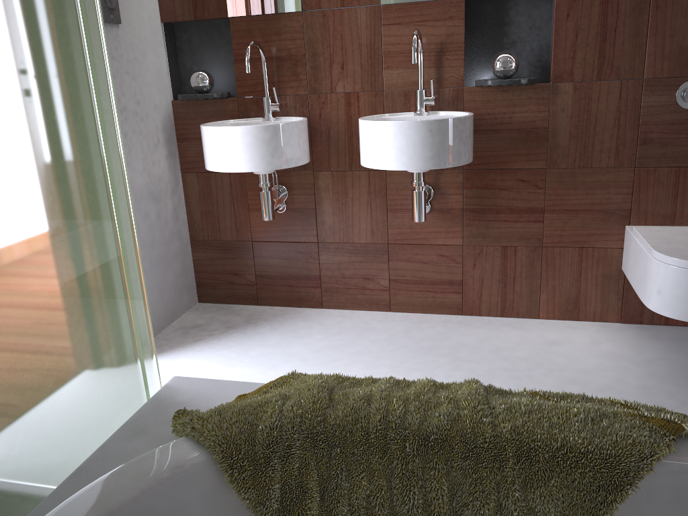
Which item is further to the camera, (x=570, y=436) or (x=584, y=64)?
(x=584, y=64)

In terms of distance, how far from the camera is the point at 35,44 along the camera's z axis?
863 mm

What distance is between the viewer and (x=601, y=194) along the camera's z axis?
2293 millimetres

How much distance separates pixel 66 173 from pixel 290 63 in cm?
166

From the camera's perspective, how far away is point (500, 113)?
2.29m

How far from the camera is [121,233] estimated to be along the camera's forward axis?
1073 mm

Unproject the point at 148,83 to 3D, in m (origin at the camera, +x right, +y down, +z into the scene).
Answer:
(-0.80, -0.71, 2.44)

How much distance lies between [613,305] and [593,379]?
1.70ft

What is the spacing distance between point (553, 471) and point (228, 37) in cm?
229

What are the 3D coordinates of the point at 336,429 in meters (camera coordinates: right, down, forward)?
(-0.01, 0.27, 0.93)

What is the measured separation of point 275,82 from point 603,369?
1.68 m

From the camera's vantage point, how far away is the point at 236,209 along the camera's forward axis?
2.69 metres

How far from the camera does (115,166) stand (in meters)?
1.05

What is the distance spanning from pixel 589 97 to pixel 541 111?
17 cm

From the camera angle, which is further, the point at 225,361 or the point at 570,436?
the point at 225,361

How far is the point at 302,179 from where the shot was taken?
257 cm

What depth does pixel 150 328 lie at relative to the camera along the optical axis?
1167 millimetres

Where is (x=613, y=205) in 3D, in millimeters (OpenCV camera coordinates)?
(1038, -203, 2293)

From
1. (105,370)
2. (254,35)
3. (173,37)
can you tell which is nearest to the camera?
(105,370)

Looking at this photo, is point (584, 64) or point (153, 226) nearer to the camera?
point (584, 64)

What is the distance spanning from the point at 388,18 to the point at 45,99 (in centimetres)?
168

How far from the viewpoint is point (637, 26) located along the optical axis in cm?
210

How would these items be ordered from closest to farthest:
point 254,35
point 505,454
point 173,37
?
point 505,454
point 254,35
point 173,37
